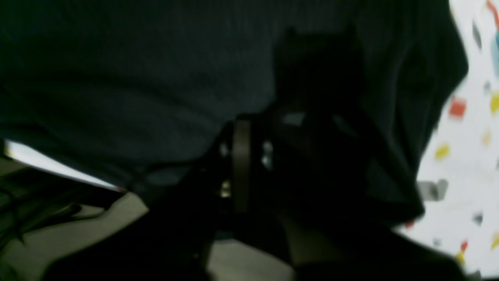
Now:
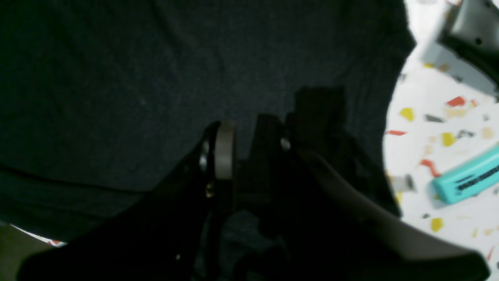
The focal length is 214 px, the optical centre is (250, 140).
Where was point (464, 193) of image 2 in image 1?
out of view
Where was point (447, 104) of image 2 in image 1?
out of view
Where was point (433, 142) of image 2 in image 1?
out of view
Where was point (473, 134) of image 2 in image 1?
out of view
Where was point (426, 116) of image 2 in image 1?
out of view
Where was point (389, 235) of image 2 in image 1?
on the gripper
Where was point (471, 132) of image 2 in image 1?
out of view
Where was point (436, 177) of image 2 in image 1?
out of view
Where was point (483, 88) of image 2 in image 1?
out of view
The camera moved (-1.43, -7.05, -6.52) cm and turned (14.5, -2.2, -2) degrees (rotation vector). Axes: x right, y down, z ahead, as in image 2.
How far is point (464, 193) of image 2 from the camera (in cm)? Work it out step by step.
In image 1: out of view, so can't triangulate
Depth by eye ≈ 16.4 cm
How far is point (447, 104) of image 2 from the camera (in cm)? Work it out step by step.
In image 1: out of view, so can't triangulate
Depth by eye ≈ 17.8 cm
